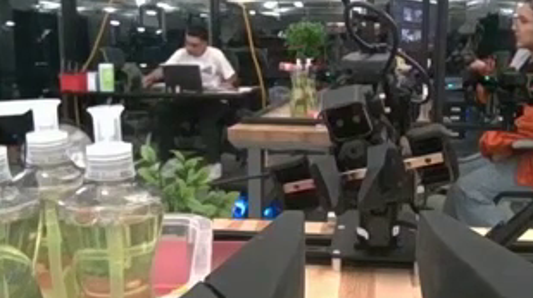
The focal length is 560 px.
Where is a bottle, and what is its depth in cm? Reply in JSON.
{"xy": [109, 212], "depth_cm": 30.4}
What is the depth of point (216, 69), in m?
3.841
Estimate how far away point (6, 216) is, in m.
0.301
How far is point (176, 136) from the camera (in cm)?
393.4
